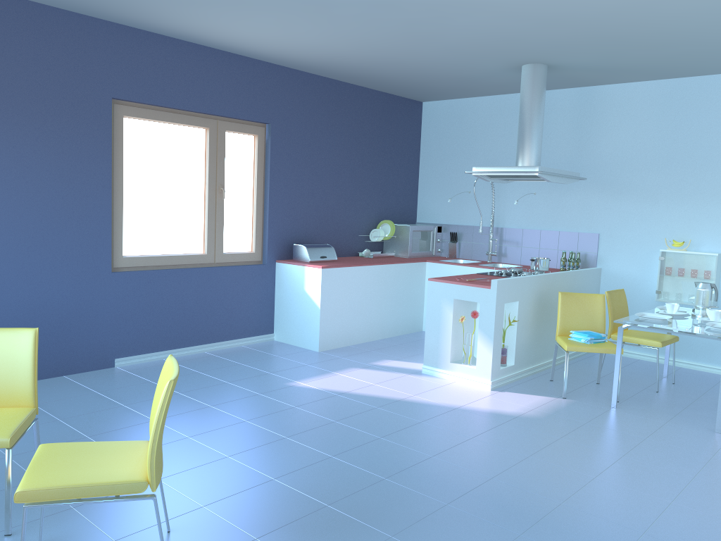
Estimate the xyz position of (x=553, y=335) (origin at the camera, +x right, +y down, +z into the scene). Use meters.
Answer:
(1.63, 0.55, 5.25)

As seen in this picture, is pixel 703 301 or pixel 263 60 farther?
pixel 263 60

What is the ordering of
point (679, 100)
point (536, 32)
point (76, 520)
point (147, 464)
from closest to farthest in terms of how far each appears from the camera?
point (147, 464) → point (76, 520) → point (536, 32) → point (679, 100)

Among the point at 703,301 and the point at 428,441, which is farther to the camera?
the point at 703,301

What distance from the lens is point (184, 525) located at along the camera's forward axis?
2466mm

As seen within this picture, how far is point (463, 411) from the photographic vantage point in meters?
4.03

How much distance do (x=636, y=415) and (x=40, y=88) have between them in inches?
176

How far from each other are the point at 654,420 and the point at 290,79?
406 cm

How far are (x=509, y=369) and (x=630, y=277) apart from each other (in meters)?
1.83

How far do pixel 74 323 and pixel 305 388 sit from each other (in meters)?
1.71

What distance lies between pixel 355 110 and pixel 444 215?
158 centimetres

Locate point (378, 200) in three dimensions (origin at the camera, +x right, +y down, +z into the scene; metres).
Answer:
(0.19, -0.76, 6.77)

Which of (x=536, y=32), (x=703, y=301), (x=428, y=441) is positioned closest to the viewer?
(x=428, y=441)

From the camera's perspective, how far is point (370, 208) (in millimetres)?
6694

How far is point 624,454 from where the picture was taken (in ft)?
11.2

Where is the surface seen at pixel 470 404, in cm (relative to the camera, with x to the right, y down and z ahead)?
(73, 89, 416)

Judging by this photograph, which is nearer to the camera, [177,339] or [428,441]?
[428,441]

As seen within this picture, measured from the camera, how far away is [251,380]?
14.8 ft

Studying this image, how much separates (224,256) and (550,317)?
9.17 ft

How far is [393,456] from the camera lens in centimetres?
324

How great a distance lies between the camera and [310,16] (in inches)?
161

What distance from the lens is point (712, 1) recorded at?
3468 millimetres

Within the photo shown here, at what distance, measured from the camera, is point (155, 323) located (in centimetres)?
491
